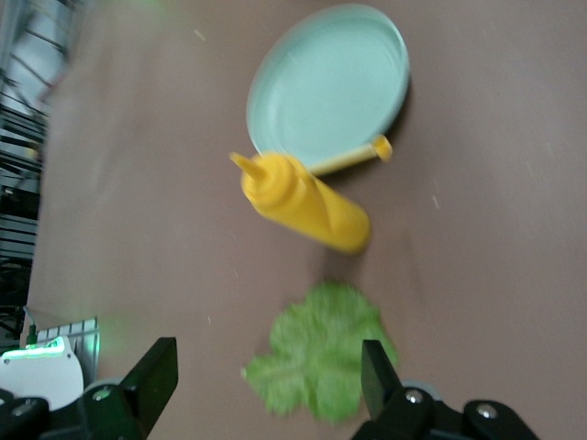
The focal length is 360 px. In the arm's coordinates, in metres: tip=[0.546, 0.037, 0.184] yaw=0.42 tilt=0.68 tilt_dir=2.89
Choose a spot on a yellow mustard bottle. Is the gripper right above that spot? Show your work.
Yellow mustard bottle: at (280, 188)
Spot straight below the gripper: (395, 337)
Offset right in the picture: about -0.026 m
Offset up in the picture: about 0.100 m
Picture right, in the arm's axes = (cos(yaw), sin(yaw)) = (cos(0.42), sin(0.42)) = (0.913, 0.408)
Picture up, in the arm's axes = (-sin(yaw), cos(yaw)) = (-0.408, 0.913)
Move = offset right * picture right + offset up * picture up = -0.026 * (0.913, 0.408) + 0.100 * (-0.408, 0.913) = (-0.065, 0.081) m
Goal = tip + move = (0.546, 0.037) + (-0.065, 0.081) = (0.481, 0.118) m
Distance to move = sqrt((-0.065)^2 + 0.081^2) = 0.104 m
Lined up (within 0.02 m)? 0.104 >= 0.02, so no
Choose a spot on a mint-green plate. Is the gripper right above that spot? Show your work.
Mint-green plate: at (328, 87)
Spot straight below the gripper: (395, 337)
Offset right in the picture: about -0.051 m
Offset up in the picture: about 0.278 m
Picture right, in the arm's axes = (cos(yaw), sin(yaw)) = (cos(0.42), sin(0.42)) = (0.913, 0.408)
Picture up, in the arm's axes = (-sin(yaw), cos(yaw)) = (-0.408, 0.913)
Move = offset right * picture right + offset up * picture up = -0.051 * (0.913, 0.408) + 0.278 * (-0.408, 0.913) = (-0.160, 0.233) m
Goal = tip + move = (0.546, 0.037) + (-0.160, 0.233) = (0.386, 0.270) m
Distance to move = sqrt((-0.160)^2 + 0.233^2) = 0.283 m
Lined up (within 0.02 m)? 0.283 >= 0.02, so no
